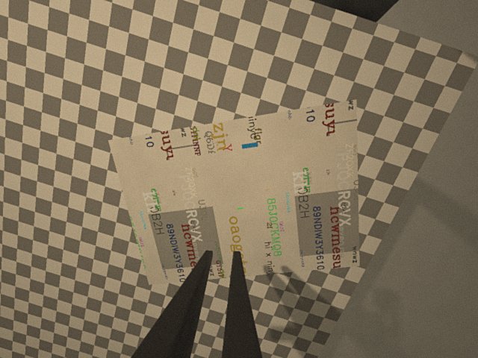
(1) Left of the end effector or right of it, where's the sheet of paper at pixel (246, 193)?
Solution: right
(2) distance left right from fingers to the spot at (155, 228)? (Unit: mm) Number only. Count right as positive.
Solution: -103
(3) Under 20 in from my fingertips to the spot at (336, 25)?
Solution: Yes.
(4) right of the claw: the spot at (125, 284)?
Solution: No.
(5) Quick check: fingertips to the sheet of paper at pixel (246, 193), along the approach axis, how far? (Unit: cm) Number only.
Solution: 8.2
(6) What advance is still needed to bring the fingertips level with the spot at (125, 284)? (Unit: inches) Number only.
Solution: 3.4
